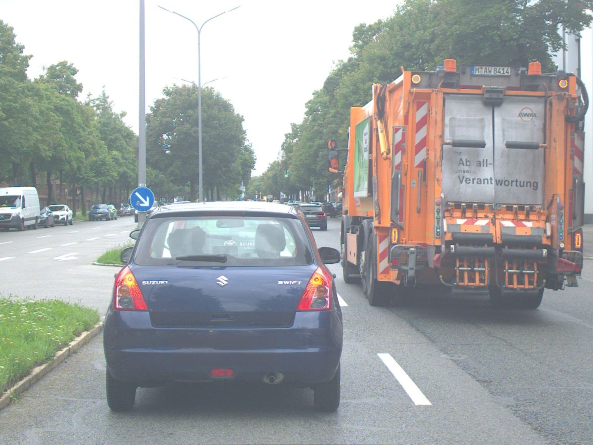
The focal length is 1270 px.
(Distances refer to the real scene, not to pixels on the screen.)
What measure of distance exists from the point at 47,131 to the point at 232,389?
226 feet

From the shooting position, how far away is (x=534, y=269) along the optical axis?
598 inches

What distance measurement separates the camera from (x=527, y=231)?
15.3 meters

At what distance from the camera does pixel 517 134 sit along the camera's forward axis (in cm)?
1558

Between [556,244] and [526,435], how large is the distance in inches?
292

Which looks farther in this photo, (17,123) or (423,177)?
(17,123)

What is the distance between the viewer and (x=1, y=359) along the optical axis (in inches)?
380

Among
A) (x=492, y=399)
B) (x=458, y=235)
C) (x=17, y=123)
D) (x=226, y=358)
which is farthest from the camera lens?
(x=17, y=123)

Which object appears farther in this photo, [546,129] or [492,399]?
[546,129]

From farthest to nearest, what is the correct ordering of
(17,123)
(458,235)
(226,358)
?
(17,123) → (458,235) → (226,358)

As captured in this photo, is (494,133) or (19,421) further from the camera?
(494,133)

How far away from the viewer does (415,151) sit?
1571 centimetres

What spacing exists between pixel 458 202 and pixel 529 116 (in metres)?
1.56

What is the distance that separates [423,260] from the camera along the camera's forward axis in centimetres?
1558

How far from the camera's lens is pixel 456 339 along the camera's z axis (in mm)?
14072

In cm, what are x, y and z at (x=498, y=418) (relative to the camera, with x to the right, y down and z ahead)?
(143, 138, 899)

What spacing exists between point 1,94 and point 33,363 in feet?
181

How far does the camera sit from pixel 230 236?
8.60 metres

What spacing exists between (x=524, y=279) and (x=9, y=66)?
63.3 metres

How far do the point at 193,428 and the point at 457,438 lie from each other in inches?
69.3

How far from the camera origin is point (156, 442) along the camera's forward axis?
26.6 ft

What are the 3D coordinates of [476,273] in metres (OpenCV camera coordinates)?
(2.13, 0.59, 15.05)

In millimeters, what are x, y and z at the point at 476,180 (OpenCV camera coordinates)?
(2208, -515, 15550)
